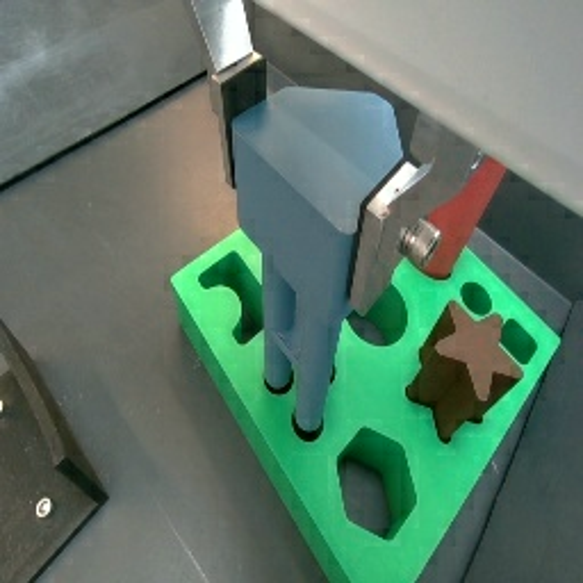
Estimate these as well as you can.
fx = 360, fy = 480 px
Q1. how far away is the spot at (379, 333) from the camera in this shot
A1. 33.1 centimetres from the camera.

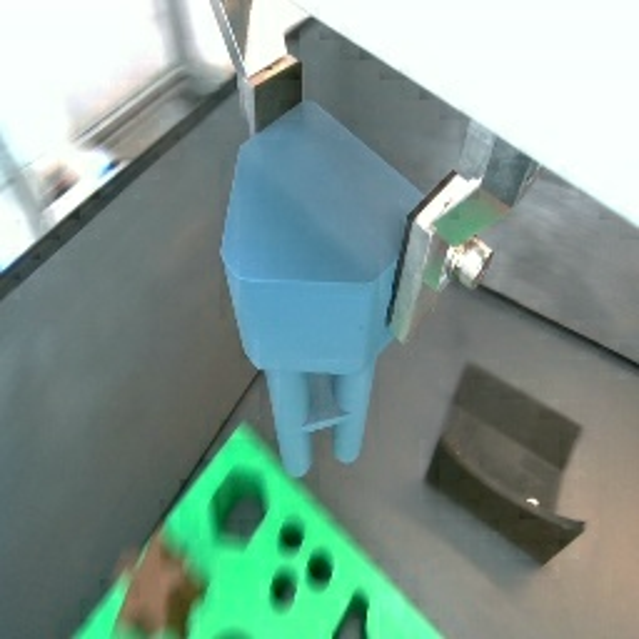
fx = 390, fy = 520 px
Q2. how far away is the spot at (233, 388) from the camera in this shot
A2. 44.9 centimetres from the camera.

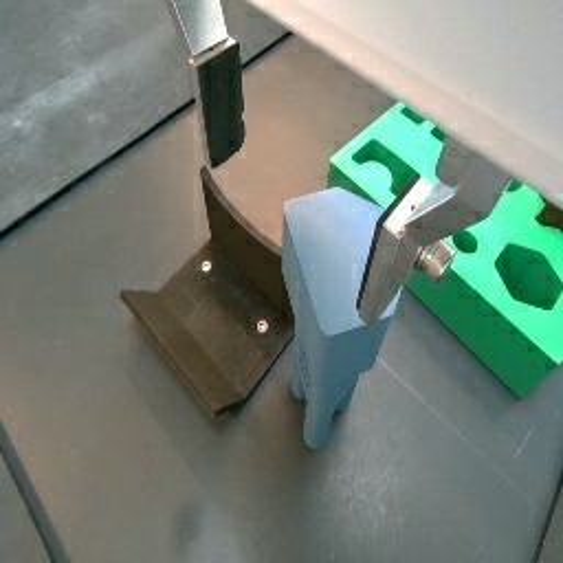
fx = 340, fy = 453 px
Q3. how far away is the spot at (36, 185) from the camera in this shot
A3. 38.5 centimetres from the camera.

